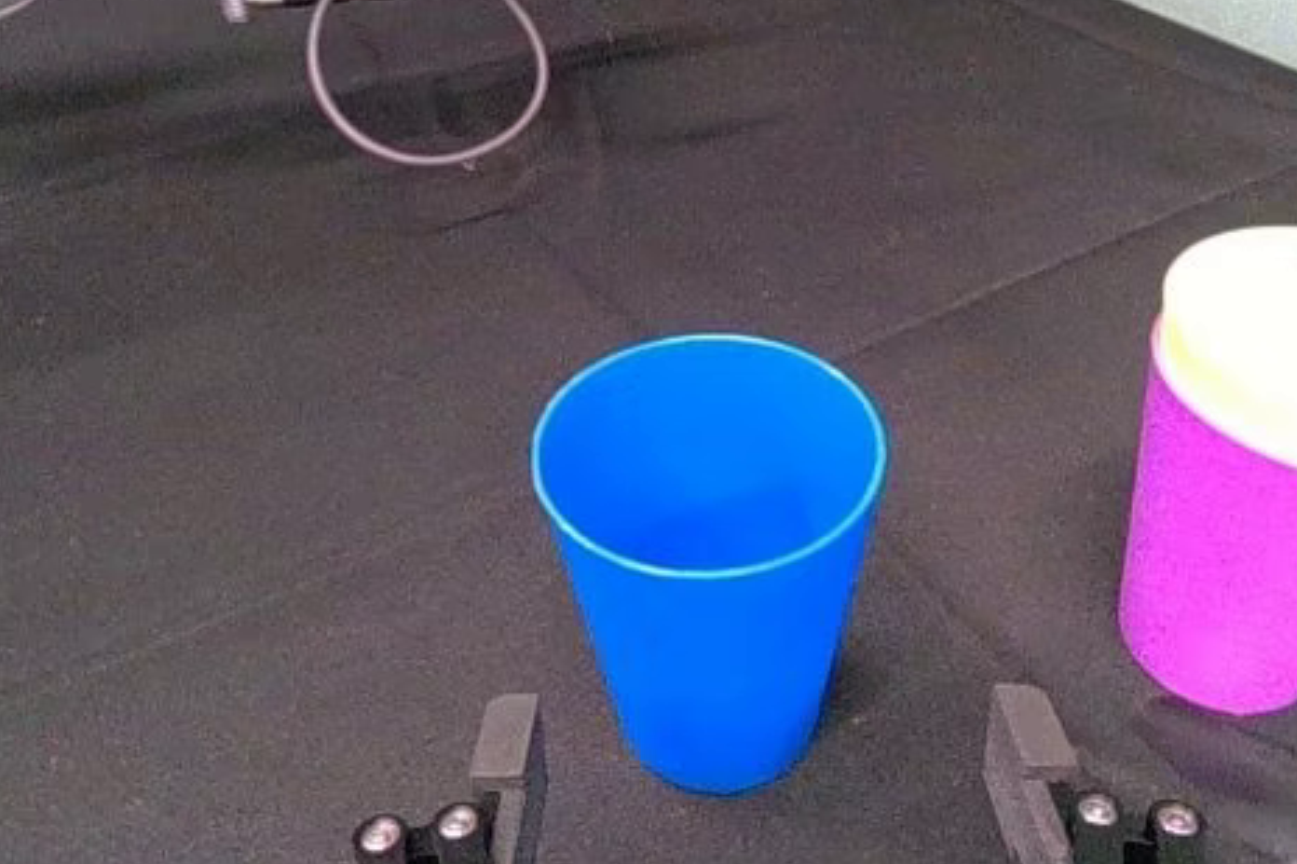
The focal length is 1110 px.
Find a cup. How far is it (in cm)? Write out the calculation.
Pixel: (705, 468)
Endpoints: (666, 338), (810, 738)
Size in pixels = sqrt((810 - 666)^2 + (738 - 338)^2) = 425 px
Real size ≈ 8.8 cm
Depth = focal length * real size / size in pixels = 1110 * 8.8 / 425 = 23.0 cm
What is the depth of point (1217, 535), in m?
0.21
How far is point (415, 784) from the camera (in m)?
0.24
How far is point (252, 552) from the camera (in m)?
0.29
